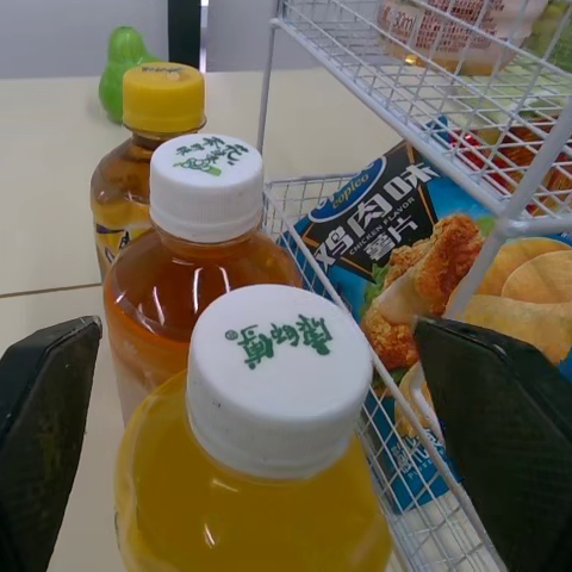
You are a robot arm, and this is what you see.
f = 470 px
Is the yellow cap at (162, 89) broader than 6 cm?
Options: Yes | No
No
Would getting the yellow cap at (162, 89) to the green pear-shaped toy at (128, 53) involve moving it closer to the camera or farther from the camera?
Options: farther | closer
farther
Move the green pear-shaped toy at (128, 53), not the camera: which way, horizontally, gets it centred in the image?
Options: left | right
right
